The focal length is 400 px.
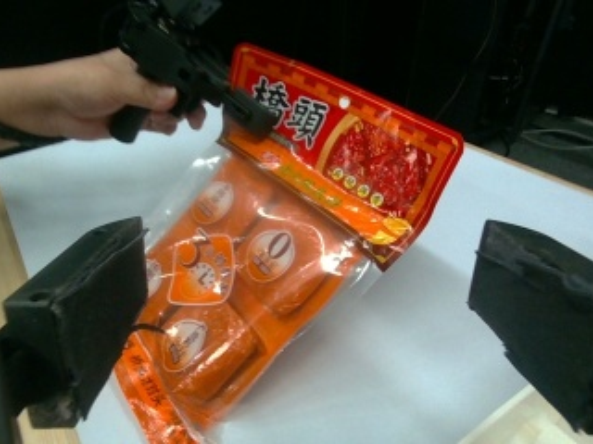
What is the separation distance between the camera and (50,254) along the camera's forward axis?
14.37 inches

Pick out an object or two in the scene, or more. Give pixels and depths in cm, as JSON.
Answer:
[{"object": "orange snack bag", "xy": [284, 241], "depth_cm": 27.3}]

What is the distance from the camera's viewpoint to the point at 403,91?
5.020ft

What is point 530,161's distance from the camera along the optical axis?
1711 millimetres

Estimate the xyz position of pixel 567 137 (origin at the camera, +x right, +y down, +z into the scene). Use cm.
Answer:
(119.6, -37.3, 186.1)

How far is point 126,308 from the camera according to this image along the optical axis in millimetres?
82

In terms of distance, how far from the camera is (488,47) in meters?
1.412

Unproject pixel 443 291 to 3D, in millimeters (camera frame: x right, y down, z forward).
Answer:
(117, 56, 330)

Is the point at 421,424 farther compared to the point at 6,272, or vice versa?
the point at 6,272

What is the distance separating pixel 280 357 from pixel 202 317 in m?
0.062

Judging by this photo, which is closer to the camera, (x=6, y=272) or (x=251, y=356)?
(x=251, y=356)

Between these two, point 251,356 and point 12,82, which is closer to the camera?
point 251,356

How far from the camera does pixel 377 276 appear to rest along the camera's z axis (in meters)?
0.337

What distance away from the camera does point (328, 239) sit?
0.264 metres

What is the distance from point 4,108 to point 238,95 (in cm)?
19.3

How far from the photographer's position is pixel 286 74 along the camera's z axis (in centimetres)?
29.0

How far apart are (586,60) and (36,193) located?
2.211m

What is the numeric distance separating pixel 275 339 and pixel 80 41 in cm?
114.5
